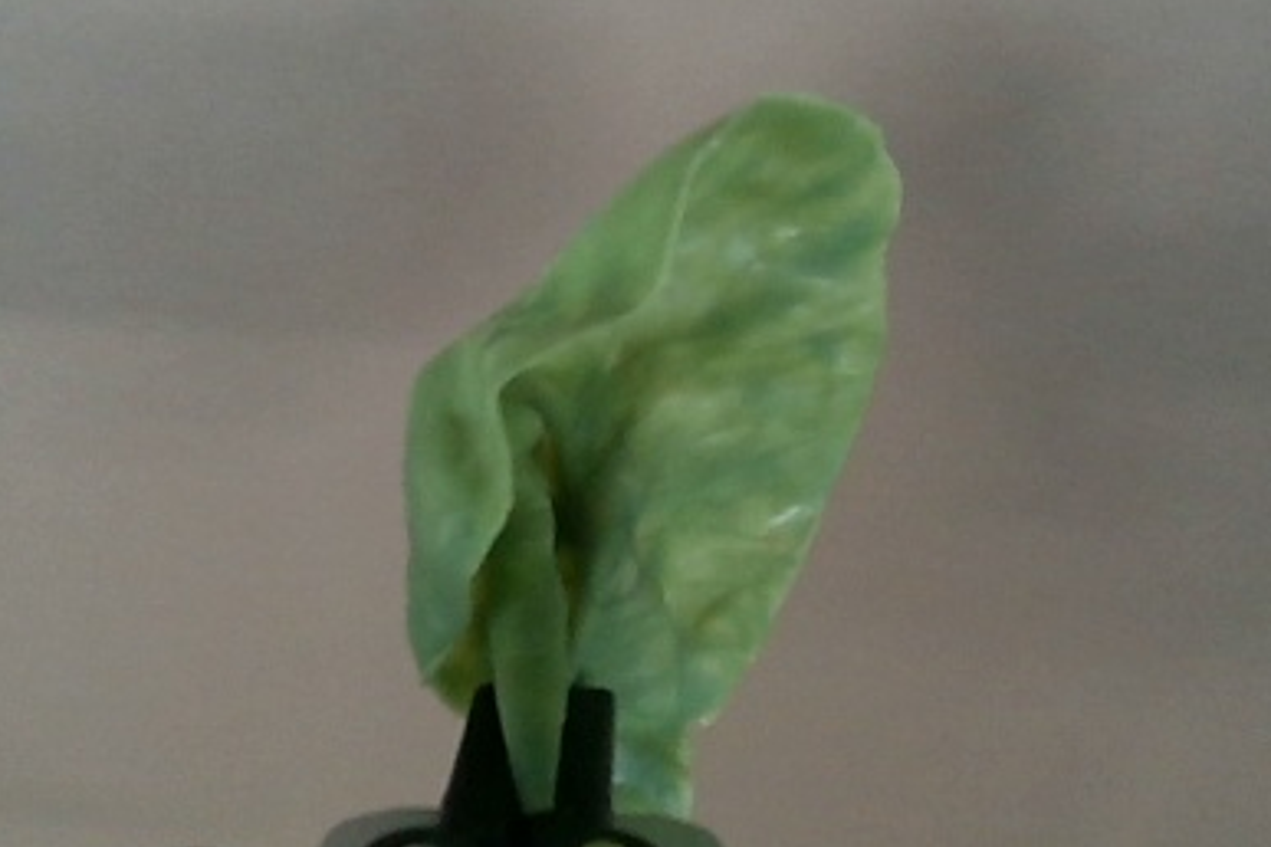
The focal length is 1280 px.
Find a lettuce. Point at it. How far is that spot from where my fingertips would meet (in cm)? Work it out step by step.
Where the fingertips would meet: pixel (541, 797), depth ≈ 16.4 cm
Lettuce: pixel (658, 421), depth ≈ 15.8 cm
Forward = object depth - fingertip depth = 15.8 - 16.4 = -0.6 cm
Right of the fingertips ≈ 1.5 cm
Down from the fingertips ≈ -4.9 cm
Distance = √(forward² + right² + down²) = √((-0.6)² + 1.5² + (-4.9)²) = 5.2 cm
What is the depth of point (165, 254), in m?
0.294
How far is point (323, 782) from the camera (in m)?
0.361
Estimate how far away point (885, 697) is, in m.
0.337
